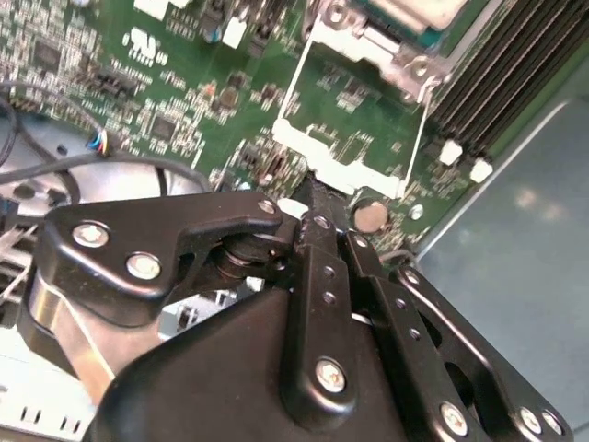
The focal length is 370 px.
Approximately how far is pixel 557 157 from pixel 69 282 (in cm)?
19.5

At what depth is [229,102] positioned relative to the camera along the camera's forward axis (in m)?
0.18

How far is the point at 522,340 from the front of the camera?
10.85 inches

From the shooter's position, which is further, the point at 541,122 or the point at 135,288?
the point at 541,122

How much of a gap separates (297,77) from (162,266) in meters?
0.13

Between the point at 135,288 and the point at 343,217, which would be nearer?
the point at 135,288

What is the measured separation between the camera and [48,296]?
6.6 cm

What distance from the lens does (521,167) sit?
18.3 centimetres

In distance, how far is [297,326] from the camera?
0.233 feet

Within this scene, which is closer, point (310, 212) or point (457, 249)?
point (310, 212)

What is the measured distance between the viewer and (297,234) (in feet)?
0.39

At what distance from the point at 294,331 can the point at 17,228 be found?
7.73 inches

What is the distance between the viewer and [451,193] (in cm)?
20.9

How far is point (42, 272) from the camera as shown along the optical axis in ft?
0.22

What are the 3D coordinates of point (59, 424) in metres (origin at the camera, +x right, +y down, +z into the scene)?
(-0.120, 0.105, 0.185)

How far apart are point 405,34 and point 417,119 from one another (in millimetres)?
42

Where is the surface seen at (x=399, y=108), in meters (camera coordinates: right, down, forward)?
(0.053, -0.055, 0.182)

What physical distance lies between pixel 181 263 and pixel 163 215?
0.050ft

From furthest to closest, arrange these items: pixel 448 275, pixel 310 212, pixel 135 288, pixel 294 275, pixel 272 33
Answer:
pixel 448 275 → pixel 272 33 → pixel 310 212 → pixel 294 275 → pixel 135 288

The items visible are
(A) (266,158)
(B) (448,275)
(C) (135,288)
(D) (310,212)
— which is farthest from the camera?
(B) (448,275)

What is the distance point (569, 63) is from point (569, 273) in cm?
12.7

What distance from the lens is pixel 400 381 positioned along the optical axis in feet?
0.24

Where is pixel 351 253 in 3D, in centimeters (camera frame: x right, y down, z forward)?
(1.9, 1.1, 12.0)
